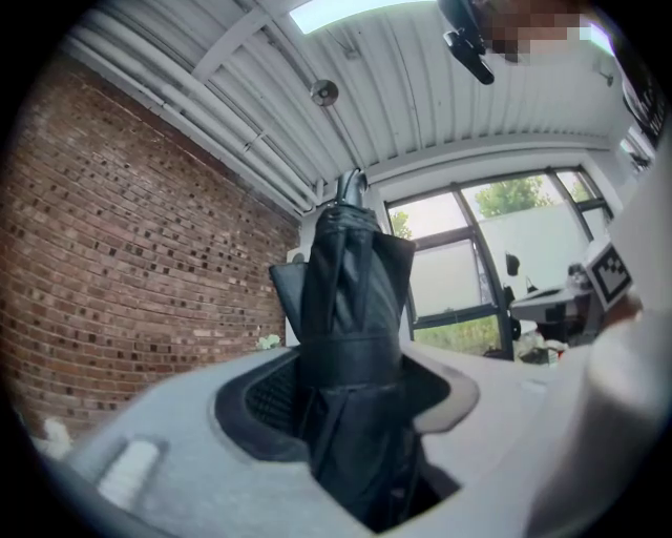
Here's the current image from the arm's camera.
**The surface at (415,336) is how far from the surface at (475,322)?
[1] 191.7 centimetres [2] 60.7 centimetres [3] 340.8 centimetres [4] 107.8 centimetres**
[2] 60.7 centimetres

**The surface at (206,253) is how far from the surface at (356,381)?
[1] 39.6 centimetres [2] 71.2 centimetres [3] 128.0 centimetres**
[3] 128.0 centimetres

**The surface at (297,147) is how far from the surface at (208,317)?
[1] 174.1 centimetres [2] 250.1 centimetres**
[1] 174.1 centimetres

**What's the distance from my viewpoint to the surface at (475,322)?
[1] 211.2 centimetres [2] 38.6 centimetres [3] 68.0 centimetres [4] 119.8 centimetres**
[4] 119.8 centimetres

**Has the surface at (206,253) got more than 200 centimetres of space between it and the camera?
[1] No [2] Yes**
[1] No

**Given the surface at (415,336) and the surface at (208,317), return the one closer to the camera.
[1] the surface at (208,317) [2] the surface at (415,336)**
[1] the surface at (208,317)

